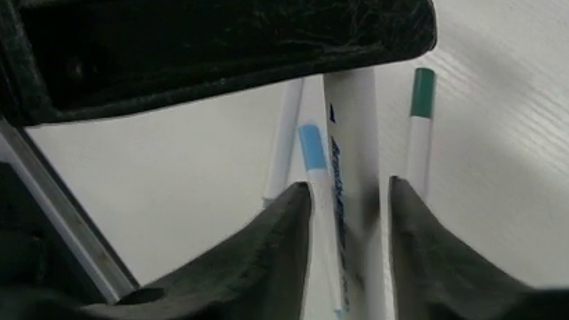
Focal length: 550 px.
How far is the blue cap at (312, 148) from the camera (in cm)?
35.0
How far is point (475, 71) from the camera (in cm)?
32.2
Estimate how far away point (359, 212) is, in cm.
13.7
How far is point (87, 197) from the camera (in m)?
0.427
